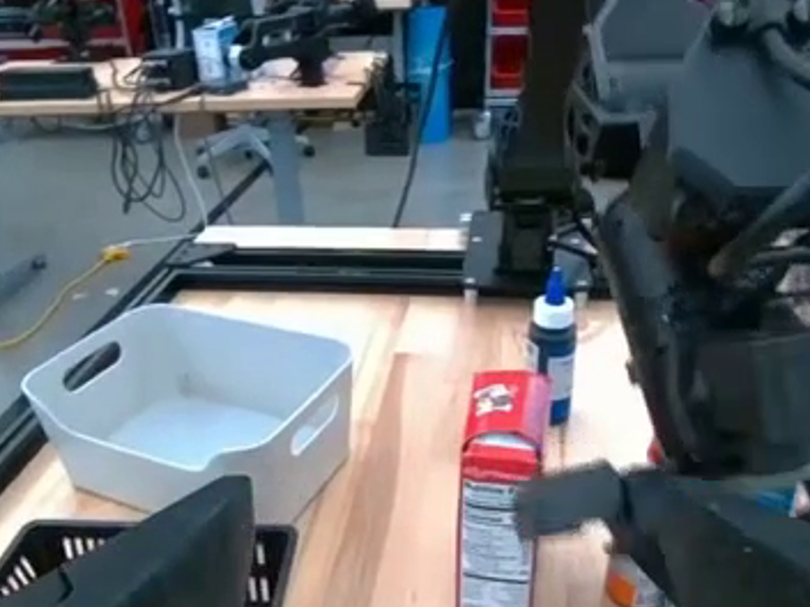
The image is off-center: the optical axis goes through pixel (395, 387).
In the camera frame (x right, y down, z forward), what are the coordinates of the bottle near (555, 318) if the origin is placed at the point where the gripper's fingertips meet? Use inches.
=> (4.0, -2.6, 16.1)
